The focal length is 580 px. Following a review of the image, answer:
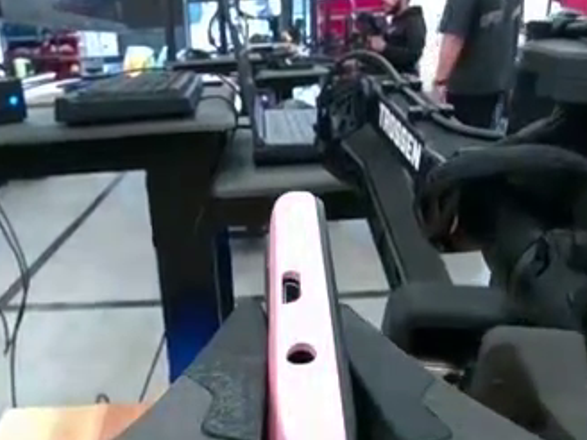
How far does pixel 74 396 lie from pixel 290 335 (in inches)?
80.33

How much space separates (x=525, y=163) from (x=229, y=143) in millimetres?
611

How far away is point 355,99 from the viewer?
19.93 inches

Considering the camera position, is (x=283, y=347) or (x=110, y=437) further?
(x=110, y=437)

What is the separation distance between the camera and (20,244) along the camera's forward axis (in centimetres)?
330.3

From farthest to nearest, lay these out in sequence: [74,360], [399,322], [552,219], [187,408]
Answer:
[74,360] → [552,219] → [399,322] → [187,408]

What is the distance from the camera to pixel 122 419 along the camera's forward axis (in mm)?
572

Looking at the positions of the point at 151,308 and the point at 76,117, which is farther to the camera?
the point at 151,308

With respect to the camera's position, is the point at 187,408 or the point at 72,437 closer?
the point at 187,408

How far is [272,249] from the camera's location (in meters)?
0.11

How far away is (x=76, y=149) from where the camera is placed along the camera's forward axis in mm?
663

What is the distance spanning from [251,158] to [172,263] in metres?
0.18

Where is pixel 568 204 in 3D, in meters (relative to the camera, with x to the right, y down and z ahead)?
(0.119, -0.007, 0.263)

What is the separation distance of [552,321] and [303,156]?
0.54 m

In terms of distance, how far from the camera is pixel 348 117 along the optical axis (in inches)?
20.48

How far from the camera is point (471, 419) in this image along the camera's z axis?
0.07 meters

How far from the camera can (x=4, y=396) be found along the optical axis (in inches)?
74.29

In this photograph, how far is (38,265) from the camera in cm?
298.9

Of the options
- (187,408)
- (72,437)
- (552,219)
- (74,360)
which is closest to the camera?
(187,408)

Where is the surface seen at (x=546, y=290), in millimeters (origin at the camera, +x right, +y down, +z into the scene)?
(97, 27, 232)

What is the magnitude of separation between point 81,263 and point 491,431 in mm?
3187

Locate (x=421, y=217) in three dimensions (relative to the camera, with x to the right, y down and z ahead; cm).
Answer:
(7.2, -0.1, 33.7)
